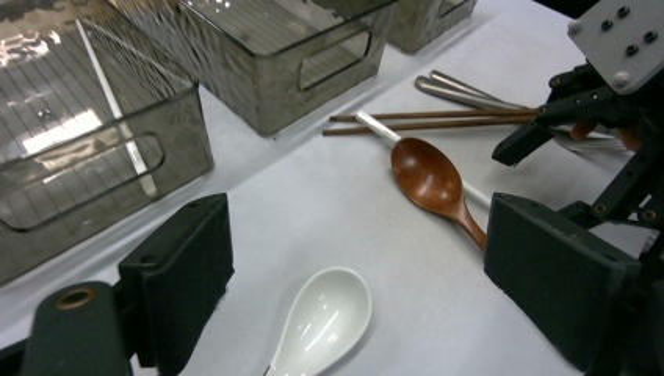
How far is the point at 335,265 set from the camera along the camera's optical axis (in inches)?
8.81

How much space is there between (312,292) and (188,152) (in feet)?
0.400

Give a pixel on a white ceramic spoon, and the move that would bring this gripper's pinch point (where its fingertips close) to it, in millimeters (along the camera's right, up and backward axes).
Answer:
(326,321), offset (-13, -68, -78)

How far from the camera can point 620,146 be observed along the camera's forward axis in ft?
0.997

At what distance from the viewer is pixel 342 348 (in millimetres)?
184

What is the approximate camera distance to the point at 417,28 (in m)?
0.353

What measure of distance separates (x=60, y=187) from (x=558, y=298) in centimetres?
28.6

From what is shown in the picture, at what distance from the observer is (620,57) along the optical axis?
174mm

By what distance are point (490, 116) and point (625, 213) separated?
0.471 feet

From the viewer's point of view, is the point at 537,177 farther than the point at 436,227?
Yes

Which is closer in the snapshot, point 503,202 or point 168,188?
point 503,202

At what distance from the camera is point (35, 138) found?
0.254 metres

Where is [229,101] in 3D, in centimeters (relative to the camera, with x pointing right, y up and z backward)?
(-8.7, 7.4, -28.8)

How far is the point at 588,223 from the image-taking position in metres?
0.208

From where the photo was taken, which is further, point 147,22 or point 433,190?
point 147,22

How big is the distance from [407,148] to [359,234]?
7.9 cm

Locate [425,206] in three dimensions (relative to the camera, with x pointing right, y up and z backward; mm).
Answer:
(68, -13, -249)

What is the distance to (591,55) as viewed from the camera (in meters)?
0.188
